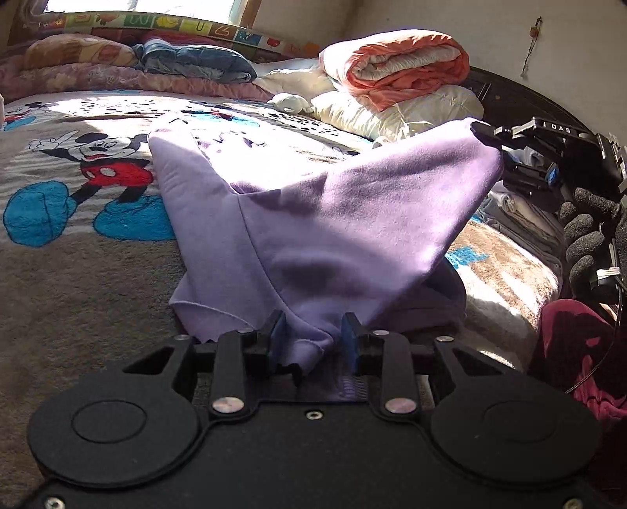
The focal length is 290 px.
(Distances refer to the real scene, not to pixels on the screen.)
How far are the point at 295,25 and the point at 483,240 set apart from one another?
1.877 m

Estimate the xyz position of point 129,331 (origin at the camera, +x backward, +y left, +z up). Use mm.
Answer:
(-126, 97, -41)

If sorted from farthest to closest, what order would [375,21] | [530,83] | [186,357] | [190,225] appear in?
[375,21] > [530,83] > [190,225] > [186,357]

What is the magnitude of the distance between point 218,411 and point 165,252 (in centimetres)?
15.8

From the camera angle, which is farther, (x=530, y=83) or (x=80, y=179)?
(x=530, y=83)

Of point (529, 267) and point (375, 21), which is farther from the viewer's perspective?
point (375, 21)

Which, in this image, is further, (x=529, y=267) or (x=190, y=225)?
(x=529, y=267)

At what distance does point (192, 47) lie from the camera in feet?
3.304

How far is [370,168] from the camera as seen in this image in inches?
7.94

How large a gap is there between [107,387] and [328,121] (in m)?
1.220

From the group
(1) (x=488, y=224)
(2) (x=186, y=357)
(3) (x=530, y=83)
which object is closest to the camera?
(2) (x=186, y=357)

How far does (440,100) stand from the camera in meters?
0.912

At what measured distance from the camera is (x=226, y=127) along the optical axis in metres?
0.587

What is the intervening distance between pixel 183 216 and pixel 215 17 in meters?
1.827

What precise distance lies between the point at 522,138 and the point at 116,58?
1.398m

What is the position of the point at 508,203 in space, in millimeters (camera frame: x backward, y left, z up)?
(-532, -422, 107)

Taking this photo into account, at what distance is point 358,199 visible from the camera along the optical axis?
0.196 meters

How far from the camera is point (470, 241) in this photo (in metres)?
0.428

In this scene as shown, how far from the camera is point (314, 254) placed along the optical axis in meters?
0.181

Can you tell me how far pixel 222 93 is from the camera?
1.110 meters

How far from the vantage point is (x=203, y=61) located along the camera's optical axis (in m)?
1.031

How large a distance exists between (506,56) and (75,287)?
1.694m

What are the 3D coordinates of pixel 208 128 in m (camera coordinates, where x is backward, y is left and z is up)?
(-0.536, 0.220, 0.254)
